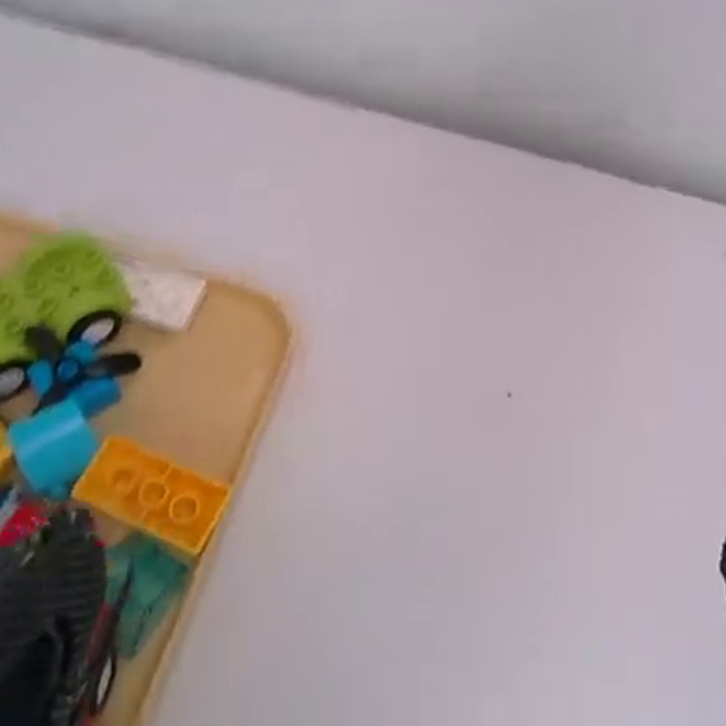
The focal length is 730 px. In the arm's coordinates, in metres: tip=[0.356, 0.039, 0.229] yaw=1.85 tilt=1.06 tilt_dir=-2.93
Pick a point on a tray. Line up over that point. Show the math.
Tray: at (215, 379)
Spot straight below the gripper: (335, 710)
Offset right in the picture ≈ -0.070 m
Offset up in the picture ≈ 0.150 m
Picture right, in the arm's axes = (cos(yaw), sin(yaw)) = (cos(1.85), sin(1.85)) = (-0.276, 0.961)
Picture up, in the arm's axes = (-sin(yaw), cos(yaw)) = (-0.961, -0.276)
Move = offset right * picture right + offset up * picture up = -0.070 * (-0.276, 0.961) + 0.150 * (-0.961, -0.276) = (-0.125, -0.109) m
Target = tip + move = (0.356, 0.039) + (-0.125, -0.109) = (0.231, -0.070) m
Length of the move = sqrt((-0.125)^2 + (-0.109)^2) = 0.166 m
Lined up to begin with (within 0.02 m)? 0.166 >= 0.02, so no
